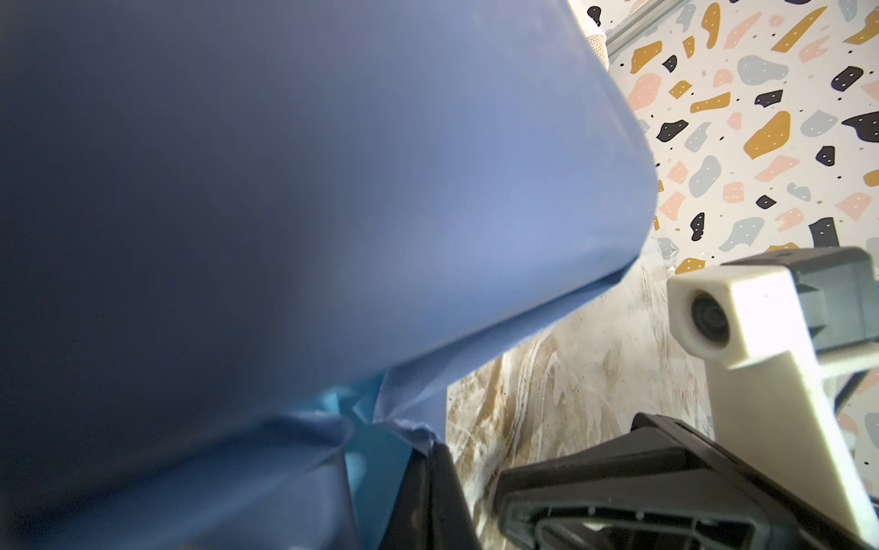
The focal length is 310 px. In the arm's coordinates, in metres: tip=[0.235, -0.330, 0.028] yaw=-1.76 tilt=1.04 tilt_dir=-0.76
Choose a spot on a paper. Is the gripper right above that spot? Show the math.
Paper: pixel (418, 426)
Going straight down, the gripper lands at: (396, 463)
Offset right in the image ≈ 0.000 m
Offset up in the image ≈ 0.011 m
Image right, in the arm's axes = (cos(yaw), sin(yaw)) = (cos(-1.76), sin(-1.76)) = (-0.188, -0.982)
Image up, in the arm's axes = (-sin(yaw), cos(yaw)) = (0.982, -0.188)
Move = offset right · image right + offset up · image up = 0.000 · (-0.188, -0.982) + 0.011 · (0.982, -0.188) = (0.011, -0.002) m
Target = tip + move = (0.235, -0.330) + (0.011, -0.002) = (0.246, -0.332) m
Distance to move = √(0.011² + (-0.002)²) = 0.011 m
Lined up (within 0.02 m)? 0.011 < 0.02, so yes
